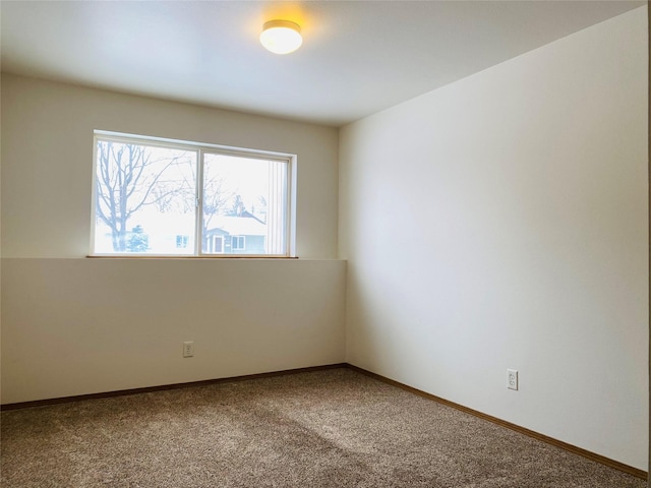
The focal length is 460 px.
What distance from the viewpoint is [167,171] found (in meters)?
3.90

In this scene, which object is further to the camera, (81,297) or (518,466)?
(81,297)

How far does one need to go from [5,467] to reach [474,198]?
3111mm

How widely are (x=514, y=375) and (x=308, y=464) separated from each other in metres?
1.40

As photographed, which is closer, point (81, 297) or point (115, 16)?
point (115, 16)

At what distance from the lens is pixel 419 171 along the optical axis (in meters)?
3.69

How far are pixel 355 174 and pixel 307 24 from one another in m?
2.01

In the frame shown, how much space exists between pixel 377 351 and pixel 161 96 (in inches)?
110

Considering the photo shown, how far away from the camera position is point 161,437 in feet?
8.86

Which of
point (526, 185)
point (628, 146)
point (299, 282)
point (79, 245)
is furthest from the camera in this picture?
point (299, 282)

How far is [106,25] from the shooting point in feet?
8.43

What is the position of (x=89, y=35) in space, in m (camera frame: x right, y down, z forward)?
(-1.36, -1.21, 2.68)

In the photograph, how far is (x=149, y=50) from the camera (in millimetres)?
2865

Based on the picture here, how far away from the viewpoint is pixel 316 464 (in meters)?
2.38

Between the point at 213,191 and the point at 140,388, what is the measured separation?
5.62ft

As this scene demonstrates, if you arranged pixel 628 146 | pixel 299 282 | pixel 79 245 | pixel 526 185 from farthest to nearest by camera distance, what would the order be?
pixel 299 282
pixel 79 245
pixel 526 185
pixel 628 146

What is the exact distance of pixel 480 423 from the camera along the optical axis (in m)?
2.98

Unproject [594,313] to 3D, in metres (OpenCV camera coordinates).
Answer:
(1.44, 0.37, 2.48)

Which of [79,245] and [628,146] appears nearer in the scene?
[628,146]

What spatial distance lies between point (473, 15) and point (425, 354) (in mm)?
2347

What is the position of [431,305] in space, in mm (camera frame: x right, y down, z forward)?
(808, 468, 3531)

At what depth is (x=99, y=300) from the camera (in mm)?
3422

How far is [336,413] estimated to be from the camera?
316cm
